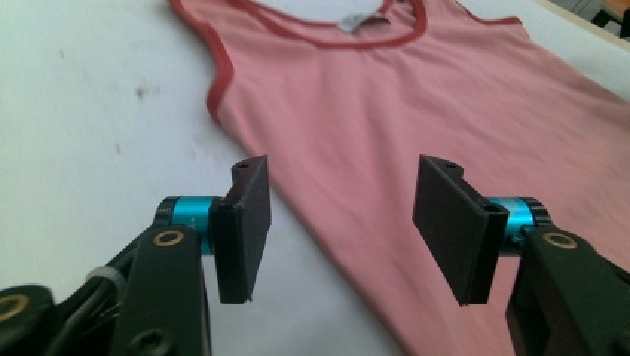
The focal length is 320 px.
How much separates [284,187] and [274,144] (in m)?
0.029

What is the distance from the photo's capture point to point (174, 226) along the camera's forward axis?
73mm

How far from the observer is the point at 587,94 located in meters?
0.278

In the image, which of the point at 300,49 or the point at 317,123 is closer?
the point at 317,123

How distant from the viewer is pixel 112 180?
0.146 m

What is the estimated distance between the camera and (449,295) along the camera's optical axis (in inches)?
5.63

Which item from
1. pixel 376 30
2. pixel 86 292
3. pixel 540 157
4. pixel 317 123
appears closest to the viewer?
pixel 86 292

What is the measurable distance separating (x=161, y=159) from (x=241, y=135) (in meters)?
0.043

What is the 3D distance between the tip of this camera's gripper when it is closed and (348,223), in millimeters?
45

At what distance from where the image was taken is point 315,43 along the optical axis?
248mm

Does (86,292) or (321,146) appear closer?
(86,292)

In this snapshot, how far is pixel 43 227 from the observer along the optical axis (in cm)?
12.8

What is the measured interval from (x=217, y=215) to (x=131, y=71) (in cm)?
16.5

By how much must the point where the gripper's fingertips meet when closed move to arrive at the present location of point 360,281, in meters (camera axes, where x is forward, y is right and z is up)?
(0.026, 0.010, -0.037)

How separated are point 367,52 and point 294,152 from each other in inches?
5.11

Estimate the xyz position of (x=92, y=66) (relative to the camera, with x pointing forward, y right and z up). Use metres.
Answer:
(0.191, -0.133, 0.067)

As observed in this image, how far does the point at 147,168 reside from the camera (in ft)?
0.505

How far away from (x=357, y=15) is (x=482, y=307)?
0.842ft

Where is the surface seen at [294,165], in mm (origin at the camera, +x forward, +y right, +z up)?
(172, -11, 7)

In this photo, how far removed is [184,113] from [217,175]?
0.159ft

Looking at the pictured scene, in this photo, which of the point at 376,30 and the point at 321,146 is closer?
the point at 321,146

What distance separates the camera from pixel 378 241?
153 mm

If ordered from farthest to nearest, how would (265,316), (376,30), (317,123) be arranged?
(376,30)
(317,123)
(265,316)

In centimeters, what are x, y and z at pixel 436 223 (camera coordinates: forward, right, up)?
(9.7, 3.6, -1.4)

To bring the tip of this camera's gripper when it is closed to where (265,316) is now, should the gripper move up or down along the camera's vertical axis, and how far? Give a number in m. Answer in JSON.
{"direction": "down", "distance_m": 0.046}

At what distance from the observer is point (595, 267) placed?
0.199 ft

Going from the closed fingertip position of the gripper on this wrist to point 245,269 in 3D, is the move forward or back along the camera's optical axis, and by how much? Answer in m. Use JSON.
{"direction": "back", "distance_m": 0.035}
